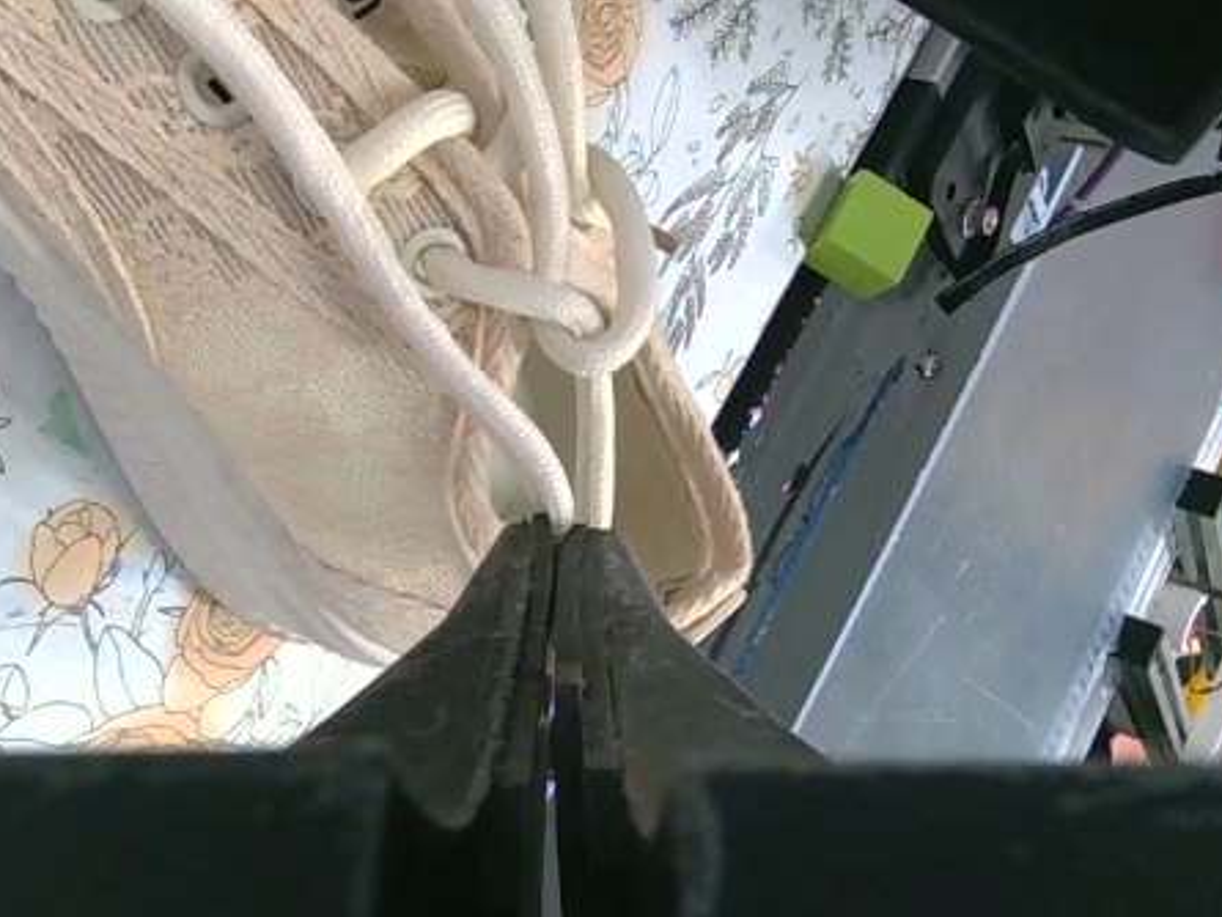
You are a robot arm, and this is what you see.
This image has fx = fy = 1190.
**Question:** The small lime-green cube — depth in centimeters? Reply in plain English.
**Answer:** 34.3 cm.

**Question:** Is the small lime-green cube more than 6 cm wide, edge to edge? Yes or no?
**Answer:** no

